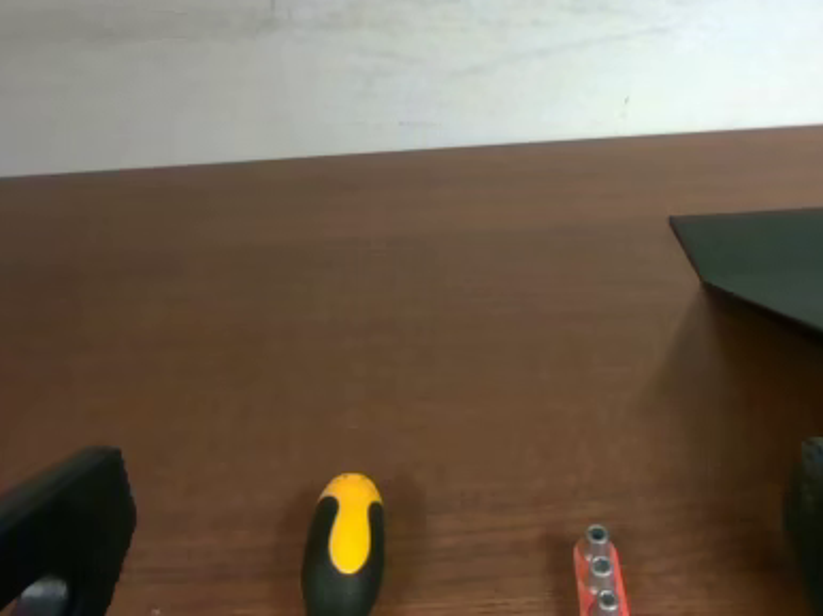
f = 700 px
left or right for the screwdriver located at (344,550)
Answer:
left
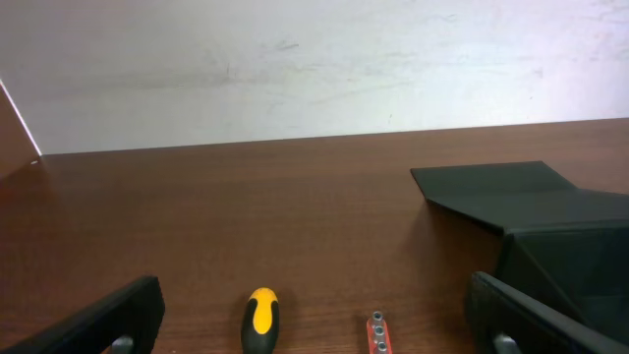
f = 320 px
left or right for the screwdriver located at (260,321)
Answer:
left
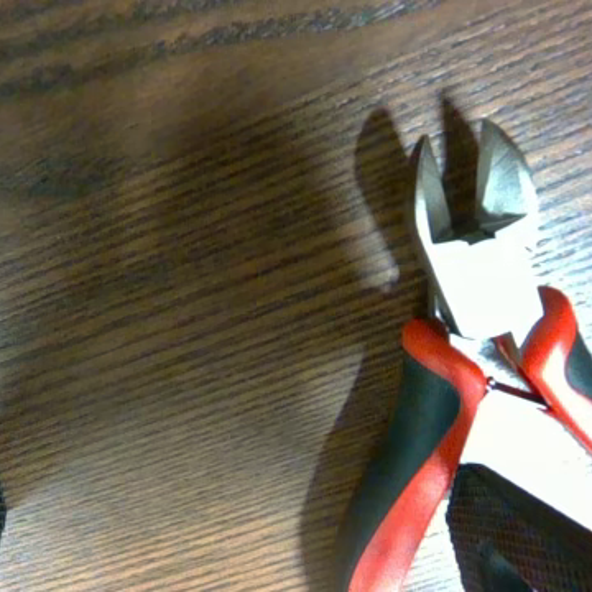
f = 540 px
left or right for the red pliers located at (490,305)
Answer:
right
